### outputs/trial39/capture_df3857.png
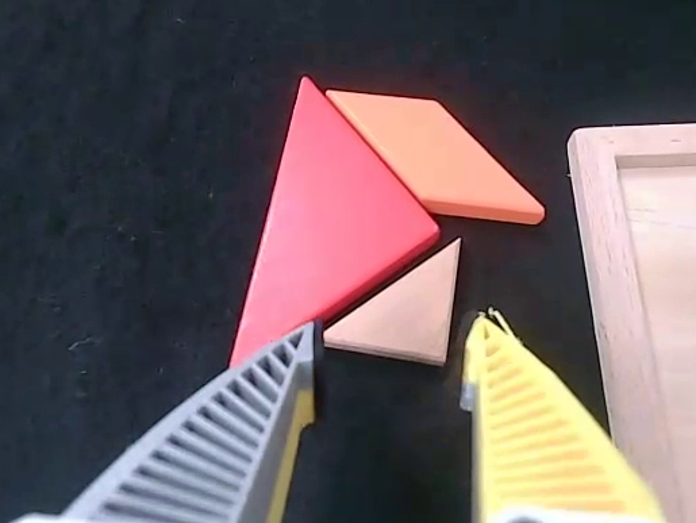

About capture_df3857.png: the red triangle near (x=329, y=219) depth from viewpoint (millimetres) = 166
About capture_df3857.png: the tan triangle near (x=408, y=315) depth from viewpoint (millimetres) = 156
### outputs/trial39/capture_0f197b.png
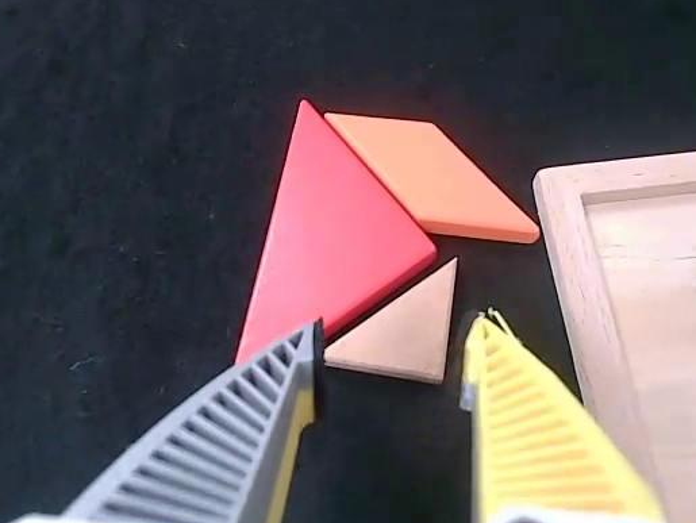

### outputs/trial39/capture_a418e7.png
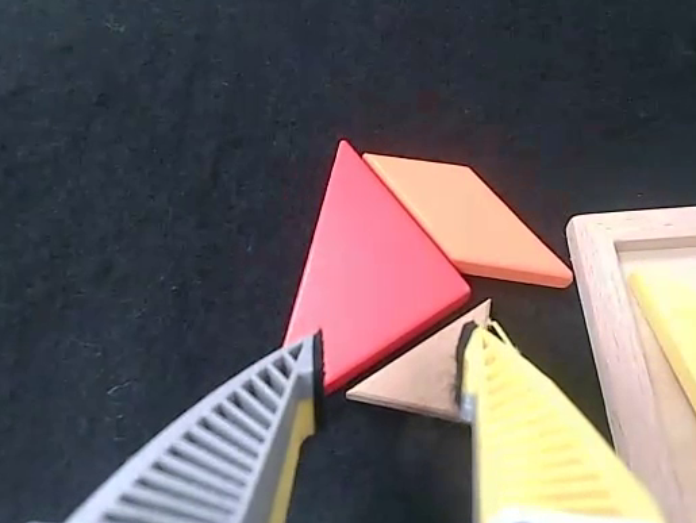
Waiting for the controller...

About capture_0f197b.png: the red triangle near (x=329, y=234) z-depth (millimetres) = 169
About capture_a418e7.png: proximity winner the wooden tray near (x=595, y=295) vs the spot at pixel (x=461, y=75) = wooden tray near (x=595, y=295)
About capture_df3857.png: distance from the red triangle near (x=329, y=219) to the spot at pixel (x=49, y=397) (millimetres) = 85
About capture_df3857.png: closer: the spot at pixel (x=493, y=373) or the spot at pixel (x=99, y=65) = spot at pixel (x=493, y=373)
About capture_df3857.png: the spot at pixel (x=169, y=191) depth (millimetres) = 181
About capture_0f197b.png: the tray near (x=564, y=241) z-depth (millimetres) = 171
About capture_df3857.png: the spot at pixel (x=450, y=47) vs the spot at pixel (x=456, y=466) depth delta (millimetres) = 46
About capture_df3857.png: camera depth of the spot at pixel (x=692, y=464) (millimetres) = 148
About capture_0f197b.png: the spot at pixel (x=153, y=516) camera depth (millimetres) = 83
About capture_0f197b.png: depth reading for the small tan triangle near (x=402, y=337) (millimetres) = 160
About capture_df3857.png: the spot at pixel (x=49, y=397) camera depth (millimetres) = 160
